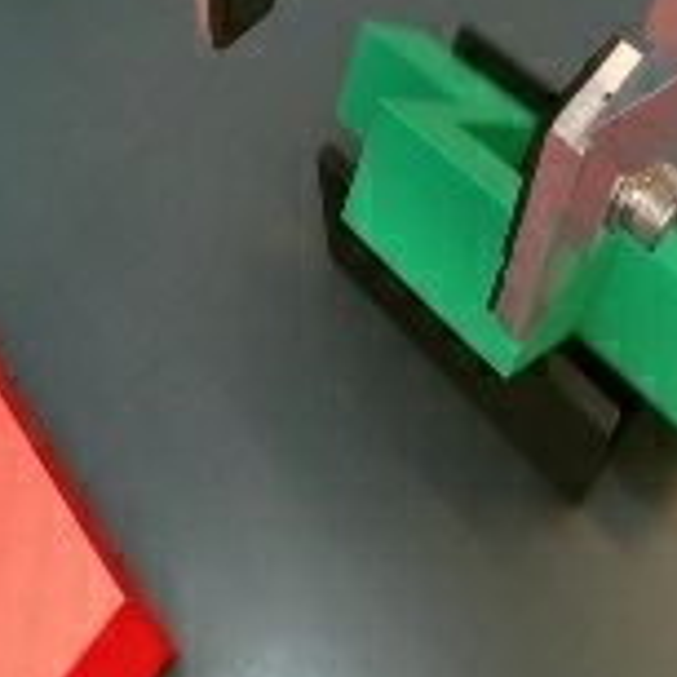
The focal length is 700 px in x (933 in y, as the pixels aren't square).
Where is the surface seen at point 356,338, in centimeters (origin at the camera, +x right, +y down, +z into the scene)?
(0.7, 0.0, 27.3)

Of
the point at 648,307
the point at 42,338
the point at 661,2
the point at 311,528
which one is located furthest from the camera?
the point at 42,338

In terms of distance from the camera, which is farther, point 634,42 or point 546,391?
point 634,42

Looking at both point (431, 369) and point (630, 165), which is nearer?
point (630, 165)

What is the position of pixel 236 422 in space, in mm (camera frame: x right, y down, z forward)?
(-38, 24, 264)

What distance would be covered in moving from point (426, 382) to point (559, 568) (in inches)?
2.62

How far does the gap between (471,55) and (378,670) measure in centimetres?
18.0

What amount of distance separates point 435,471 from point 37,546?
131 mm

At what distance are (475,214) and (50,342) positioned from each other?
18.8cm

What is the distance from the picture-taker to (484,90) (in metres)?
0.262

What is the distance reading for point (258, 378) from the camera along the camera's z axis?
270 millimetres

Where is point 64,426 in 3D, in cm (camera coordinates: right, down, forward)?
(-10.7, 2.6, 27.0)

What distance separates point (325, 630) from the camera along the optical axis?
23.3cm

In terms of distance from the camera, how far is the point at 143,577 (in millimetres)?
245

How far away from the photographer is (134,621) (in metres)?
0.198

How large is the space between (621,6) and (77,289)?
271 mm

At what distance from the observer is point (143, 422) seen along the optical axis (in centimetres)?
26.7

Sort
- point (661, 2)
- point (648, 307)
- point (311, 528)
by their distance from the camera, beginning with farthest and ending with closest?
point (311, 528) > point (648, 307) > point (661, 2)

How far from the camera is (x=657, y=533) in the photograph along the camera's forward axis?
0.773ft

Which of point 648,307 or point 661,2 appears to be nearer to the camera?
point 661,2

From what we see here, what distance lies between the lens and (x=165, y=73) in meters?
0.338

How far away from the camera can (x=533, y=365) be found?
0.696 feet

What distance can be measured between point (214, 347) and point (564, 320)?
0.136 meters
